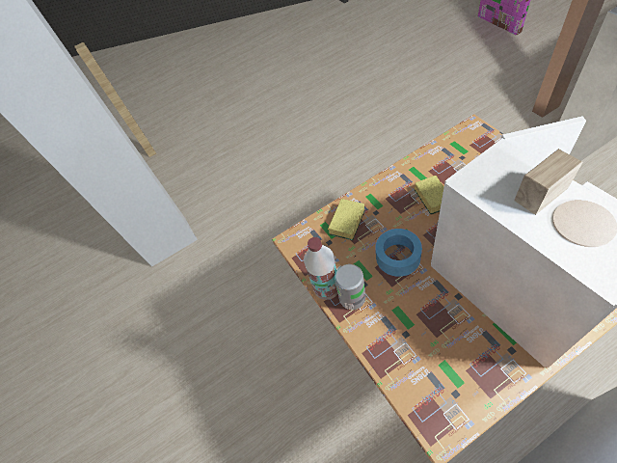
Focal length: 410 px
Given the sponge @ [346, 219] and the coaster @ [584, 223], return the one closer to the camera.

the coaster

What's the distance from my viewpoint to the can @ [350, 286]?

about 91.8 centimetres

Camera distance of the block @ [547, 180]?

about 66.2 centimetres

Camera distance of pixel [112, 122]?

about 166.7 centimetres

